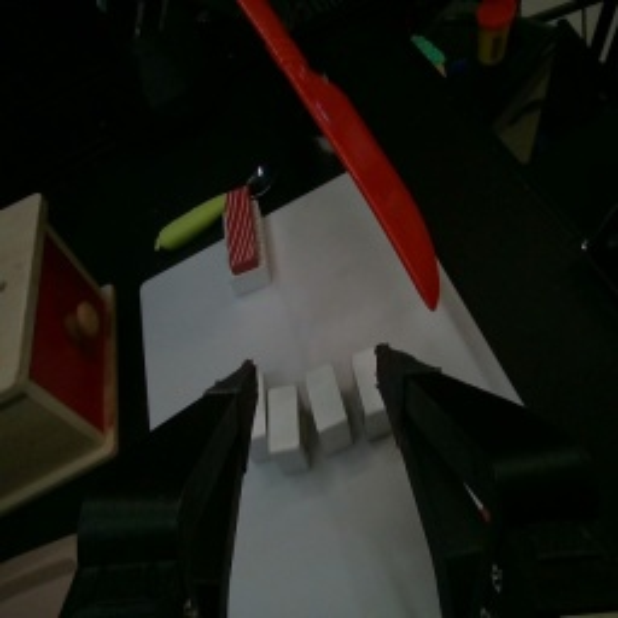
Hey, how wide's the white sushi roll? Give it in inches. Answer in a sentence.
It's about 0.9 inches across.
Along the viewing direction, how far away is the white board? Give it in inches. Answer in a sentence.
It's about 12.7 inches away.
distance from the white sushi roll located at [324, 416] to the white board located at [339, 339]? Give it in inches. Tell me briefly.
Roughly 3.1 inches.
